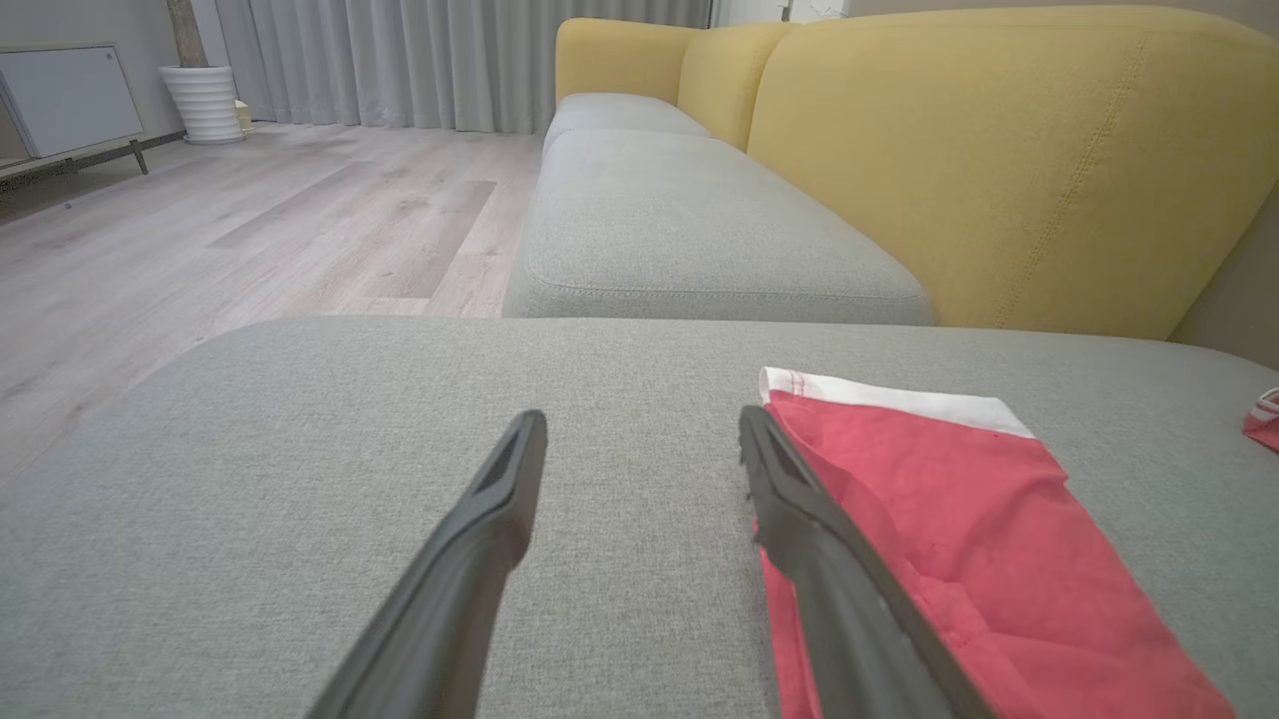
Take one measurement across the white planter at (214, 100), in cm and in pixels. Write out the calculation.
True size ≈ 28.4 cm
Edges: (178, 108), (235, 97)
Size in pixels = √((235 − 178)² + (108 − 97)²) = 58 px
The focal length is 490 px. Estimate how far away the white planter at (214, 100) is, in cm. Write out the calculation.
Distance from the camera = focal length × true size / size in pixels = 490 × 28.4 / 58 = 239.9 cm
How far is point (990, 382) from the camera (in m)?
0.36
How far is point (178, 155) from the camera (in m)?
2.29
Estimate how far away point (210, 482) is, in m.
0.24
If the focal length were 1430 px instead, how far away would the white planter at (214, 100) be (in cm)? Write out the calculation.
Distance from the camera = focal length × true size / size in pixels = 1430 × 28.4 / 58 = 700.2 cm
